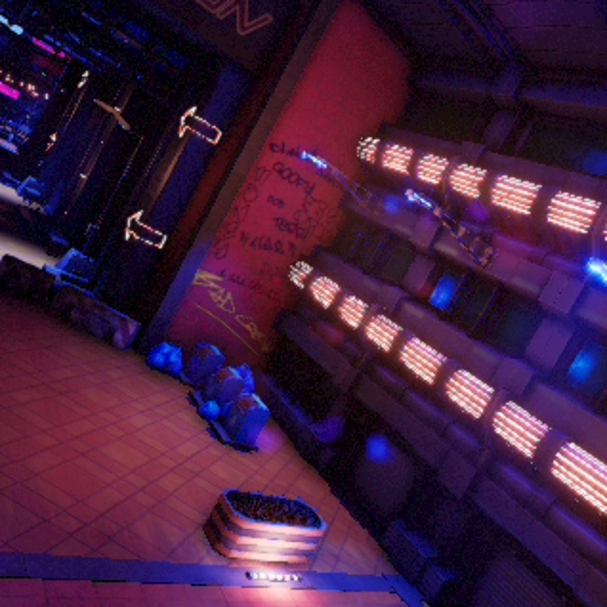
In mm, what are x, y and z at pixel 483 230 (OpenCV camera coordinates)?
(4818, -1933, 15609)

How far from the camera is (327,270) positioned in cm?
2013

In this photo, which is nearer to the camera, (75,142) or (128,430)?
(128,430)

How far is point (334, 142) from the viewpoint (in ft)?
65.2

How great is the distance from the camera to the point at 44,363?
50.8 ft

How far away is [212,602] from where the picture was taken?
990 centimetres

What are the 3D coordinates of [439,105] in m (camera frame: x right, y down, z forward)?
(4.57, -6.47, 19.65)

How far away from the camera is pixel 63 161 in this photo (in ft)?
115

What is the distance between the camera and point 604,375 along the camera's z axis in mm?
12231

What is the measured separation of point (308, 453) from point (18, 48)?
4477 centimetres

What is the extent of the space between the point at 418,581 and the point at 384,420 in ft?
14.0

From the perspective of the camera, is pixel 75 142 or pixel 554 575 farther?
pixel 75 142

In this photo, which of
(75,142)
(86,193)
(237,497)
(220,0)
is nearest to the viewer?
(237,497)

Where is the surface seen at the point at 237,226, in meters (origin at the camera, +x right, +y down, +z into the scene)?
(-1.90, -2.39, 19.46)

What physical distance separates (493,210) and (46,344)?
39.2ft

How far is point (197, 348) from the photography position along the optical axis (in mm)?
19376

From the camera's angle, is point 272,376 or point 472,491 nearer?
point 472,491

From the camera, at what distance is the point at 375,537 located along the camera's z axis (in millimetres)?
14810

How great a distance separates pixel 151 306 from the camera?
20074mm

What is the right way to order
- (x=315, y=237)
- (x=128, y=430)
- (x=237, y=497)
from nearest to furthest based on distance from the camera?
1. (x=237, y=497)
2. (x=128, y=430)
3. (x=315, y=237)

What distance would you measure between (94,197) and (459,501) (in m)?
21.0

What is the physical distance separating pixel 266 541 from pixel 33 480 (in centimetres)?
407

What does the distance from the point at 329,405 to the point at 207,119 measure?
32.2ft
